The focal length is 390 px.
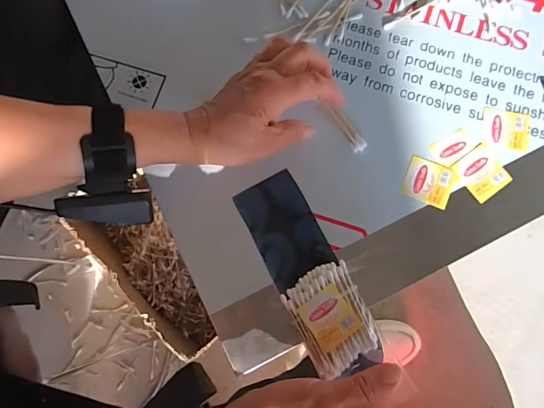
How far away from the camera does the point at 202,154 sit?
0.308 metres

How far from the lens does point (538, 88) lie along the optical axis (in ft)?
1.267

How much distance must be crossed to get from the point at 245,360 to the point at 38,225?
2.194ft

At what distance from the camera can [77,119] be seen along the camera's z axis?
10.73 inches

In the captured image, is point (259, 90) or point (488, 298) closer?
point (259, 90)

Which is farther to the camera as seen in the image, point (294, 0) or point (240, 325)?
point (294, 0)

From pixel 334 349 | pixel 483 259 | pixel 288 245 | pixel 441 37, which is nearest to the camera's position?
pixel 334 349

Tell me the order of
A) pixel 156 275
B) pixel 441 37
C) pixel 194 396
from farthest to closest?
pixel 156 275 > pixel 441 37 > pixel 194 396

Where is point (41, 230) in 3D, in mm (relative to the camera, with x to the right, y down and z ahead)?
(-480, 55, 814)

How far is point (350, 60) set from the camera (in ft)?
1.297

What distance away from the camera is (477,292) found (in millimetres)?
788

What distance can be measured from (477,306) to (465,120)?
0.546 m

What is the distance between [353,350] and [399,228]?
0.116 m

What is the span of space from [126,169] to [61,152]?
4.9 cm

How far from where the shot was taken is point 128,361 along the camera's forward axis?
765 mm

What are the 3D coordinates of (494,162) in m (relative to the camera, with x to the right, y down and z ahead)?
(0.210, -0.040, 0.370)

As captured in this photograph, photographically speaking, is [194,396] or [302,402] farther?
[194,396]

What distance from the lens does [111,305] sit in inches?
30.83

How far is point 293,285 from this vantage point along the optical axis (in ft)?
1.151

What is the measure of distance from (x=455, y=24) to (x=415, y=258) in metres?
0.245

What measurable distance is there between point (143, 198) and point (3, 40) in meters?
0.261

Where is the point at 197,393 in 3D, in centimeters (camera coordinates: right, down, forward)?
(-5.4, 13.9, 28.6)

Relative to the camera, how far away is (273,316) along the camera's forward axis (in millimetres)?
347
